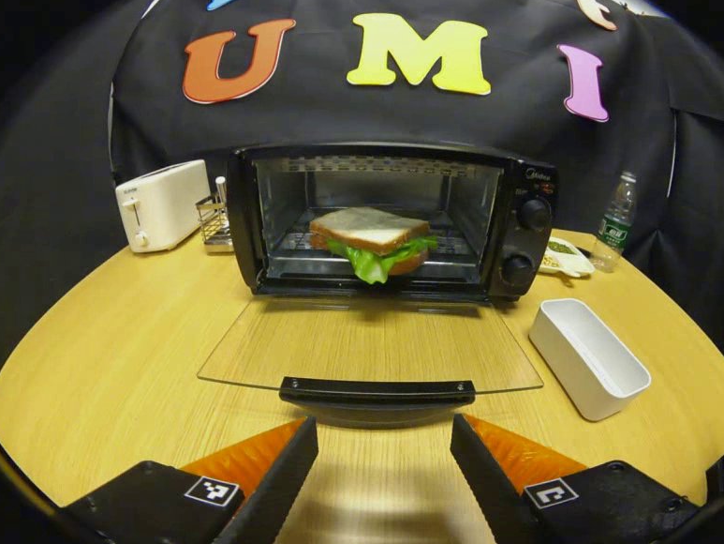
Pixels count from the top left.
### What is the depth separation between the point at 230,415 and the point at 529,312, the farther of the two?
approximately 113 millimeters

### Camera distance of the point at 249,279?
approximately 329 millimeters

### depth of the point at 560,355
approximately 213 millimeters

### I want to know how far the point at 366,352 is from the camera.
approximately 270 millimeters

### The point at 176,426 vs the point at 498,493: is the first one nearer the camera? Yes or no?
no

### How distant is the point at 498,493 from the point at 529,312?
approximately 295 millimeters

